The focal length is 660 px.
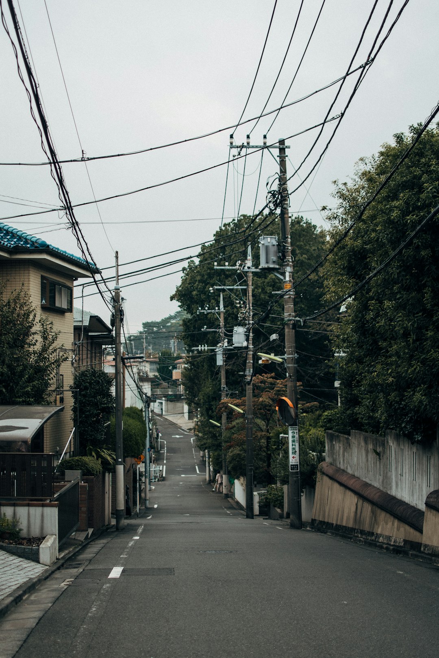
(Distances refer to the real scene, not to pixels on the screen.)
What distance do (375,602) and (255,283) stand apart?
4212 centimetres

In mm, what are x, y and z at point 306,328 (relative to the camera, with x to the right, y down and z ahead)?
(6759, -16, 51188)

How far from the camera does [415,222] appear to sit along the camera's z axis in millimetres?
12594

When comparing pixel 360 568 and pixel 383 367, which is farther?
pixel 383 367

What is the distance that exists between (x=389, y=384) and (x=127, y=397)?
61.8 metres

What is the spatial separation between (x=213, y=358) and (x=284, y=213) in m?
33.2

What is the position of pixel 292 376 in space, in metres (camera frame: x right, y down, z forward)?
(2.38, 1.57, 21.59)

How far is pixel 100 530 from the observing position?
21.8m

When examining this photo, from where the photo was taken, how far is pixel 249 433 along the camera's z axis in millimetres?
33062

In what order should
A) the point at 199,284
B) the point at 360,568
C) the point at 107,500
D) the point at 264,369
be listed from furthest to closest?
the point at 199,284, the point at 264,369, the point at 107,500, the point at 360,568

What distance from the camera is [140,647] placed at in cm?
623

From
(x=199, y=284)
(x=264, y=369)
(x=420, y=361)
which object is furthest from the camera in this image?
(x=199, y=284)

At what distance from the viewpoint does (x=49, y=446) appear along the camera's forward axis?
24.7 metres

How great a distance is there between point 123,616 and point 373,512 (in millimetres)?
10895

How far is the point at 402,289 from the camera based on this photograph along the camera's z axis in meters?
13.3

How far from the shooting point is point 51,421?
81.8ft

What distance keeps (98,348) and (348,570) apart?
28.9m

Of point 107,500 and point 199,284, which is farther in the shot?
point 199,284

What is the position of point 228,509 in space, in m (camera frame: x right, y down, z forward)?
(0.59, 11.67, 42.53)

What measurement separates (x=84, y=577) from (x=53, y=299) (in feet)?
55.6

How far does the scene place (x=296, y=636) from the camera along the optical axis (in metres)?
6.51

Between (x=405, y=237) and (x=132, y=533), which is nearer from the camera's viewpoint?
(x=405, y=237)

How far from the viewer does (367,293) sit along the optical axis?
17672 mm
